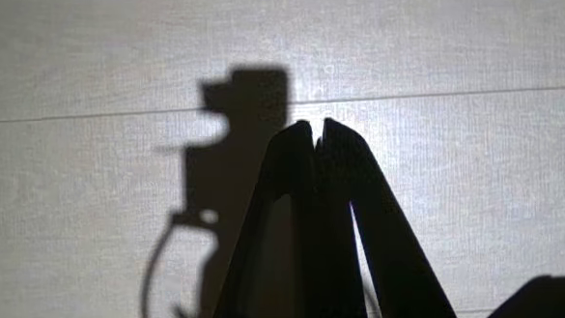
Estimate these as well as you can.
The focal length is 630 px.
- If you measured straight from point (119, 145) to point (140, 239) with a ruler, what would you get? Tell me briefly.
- The distance of point (119, 145) from point (140, 239) is about 8.6 centimetres.
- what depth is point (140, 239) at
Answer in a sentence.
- The distance between the camera and point (140, 239) comes out to 56.6 centimetres.
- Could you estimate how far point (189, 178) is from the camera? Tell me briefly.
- The distance between the lens and point (189, 178) is 56.4 centimetres.
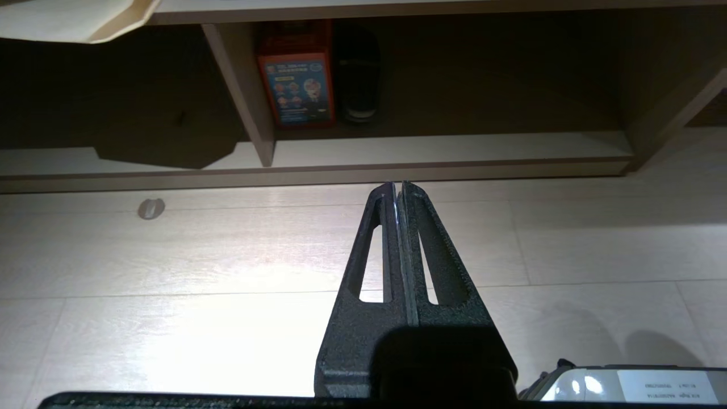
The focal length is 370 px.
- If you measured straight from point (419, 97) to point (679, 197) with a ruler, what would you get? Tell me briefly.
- The distance of point (419, 97) from point (679, 197) is about 60.9 centimetres.
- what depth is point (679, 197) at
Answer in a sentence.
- The distance between the camera and point (679, 197) comes out to 80.6 centimetres.
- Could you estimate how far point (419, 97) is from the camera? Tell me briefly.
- The distance between the lens and point (419, 97) is 86.9 centimetres.
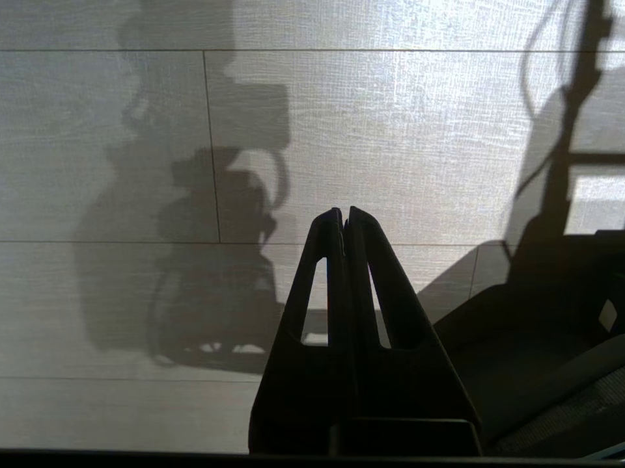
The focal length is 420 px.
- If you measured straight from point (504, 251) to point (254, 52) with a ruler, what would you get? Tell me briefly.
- The distance of point (504, 251) from point (254, 52) is about 32.5 centimetres.
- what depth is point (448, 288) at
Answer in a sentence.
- The distance between the camera and point (448, 288) comes out to 47.8 centimetres.
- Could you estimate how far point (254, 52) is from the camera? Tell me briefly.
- The distance between the lens and point (254, 52) is 38.4 centimetres.
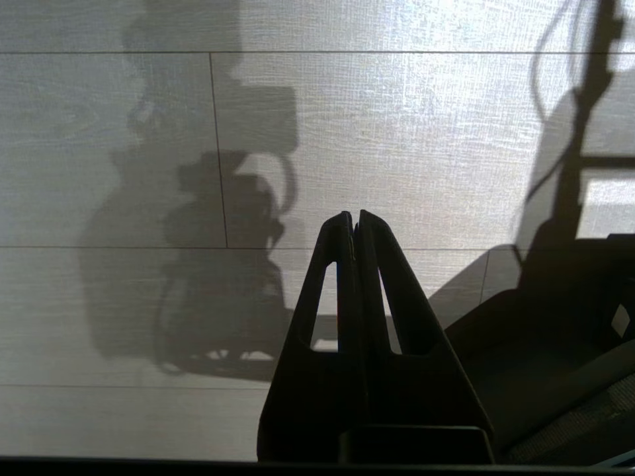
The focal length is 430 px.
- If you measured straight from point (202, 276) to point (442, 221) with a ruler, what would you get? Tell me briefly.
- The distance of point (202, 276) from point (442, 221) is about 26.2 centimetres.
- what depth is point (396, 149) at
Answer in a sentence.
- The distance between the camera and point (396, 149) comes out to 41.6 centimetres.
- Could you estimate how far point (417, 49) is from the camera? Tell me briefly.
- The distance between the lens and point (417, 49) is 38.2 centimetres.
